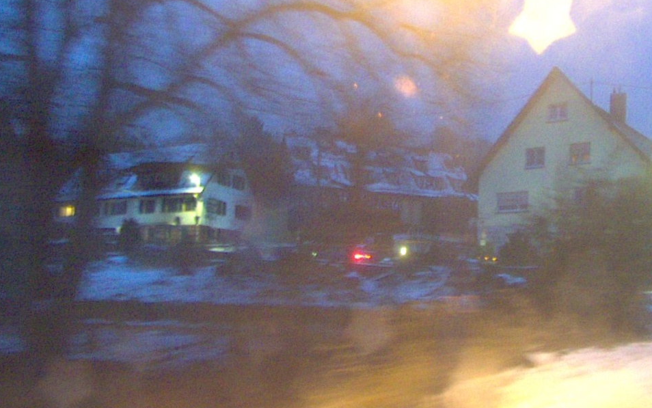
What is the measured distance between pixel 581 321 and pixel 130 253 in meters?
20.8

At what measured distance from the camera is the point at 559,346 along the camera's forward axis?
10.1 meters

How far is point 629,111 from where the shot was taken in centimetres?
5098

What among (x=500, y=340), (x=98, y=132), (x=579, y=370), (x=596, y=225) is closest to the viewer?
(x=579, y=370)

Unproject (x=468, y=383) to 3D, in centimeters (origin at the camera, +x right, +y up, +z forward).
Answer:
(165, -201, 782)

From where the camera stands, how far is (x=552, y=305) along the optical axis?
12.0 meters

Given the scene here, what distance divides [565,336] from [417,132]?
6496 millimetres

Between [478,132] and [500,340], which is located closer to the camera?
[500,340]

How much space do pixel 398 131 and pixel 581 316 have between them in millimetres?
4822

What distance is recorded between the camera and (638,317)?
13.5m

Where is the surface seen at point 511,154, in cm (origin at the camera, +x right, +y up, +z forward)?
(1227, 309, 4651)

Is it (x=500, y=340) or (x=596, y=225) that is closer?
(x=500, y=340)

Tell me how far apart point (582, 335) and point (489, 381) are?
3845 millimetres

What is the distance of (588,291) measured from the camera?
11915mm

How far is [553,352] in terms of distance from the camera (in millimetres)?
9500

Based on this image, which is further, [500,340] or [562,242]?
[562,242]

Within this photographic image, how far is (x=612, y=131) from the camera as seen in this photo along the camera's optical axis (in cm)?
4304

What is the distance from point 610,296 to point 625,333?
26.5 inches

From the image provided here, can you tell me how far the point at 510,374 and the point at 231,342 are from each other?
361 centimetres

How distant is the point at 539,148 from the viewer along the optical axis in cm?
4567

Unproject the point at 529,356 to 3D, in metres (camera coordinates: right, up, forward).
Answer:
(2.73, -2.00, 9.18)

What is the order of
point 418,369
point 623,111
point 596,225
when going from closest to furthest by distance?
point 418,369 → point 596,225 → point 623,111

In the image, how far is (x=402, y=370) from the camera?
744cm
